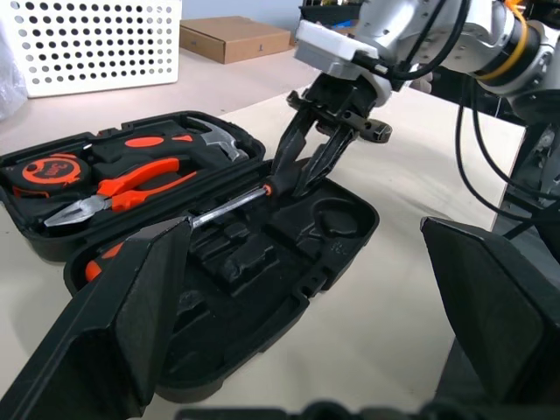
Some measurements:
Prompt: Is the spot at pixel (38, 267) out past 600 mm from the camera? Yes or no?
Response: No

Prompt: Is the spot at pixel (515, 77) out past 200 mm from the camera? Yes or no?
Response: Yes

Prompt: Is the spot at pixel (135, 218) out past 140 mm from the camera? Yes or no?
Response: Yes

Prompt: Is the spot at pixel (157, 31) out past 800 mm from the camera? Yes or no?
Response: No

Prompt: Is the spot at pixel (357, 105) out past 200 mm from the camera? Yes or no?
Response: Yes

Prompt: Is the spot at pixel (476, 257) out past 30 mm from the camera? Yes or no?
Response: Yes

